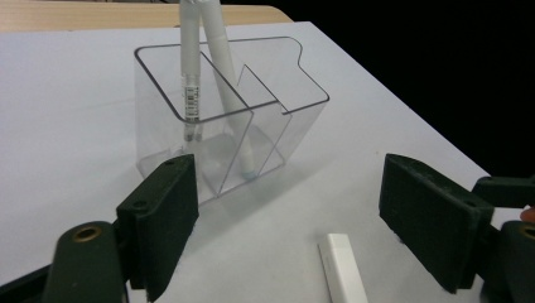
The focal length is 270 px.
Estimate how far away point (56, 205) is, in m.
0.180
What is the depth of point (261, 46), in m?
0.210
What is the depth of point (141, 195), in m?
0.071
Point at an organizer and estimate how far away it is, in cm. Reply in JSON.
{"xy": [250, 135], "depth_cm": 17.5}
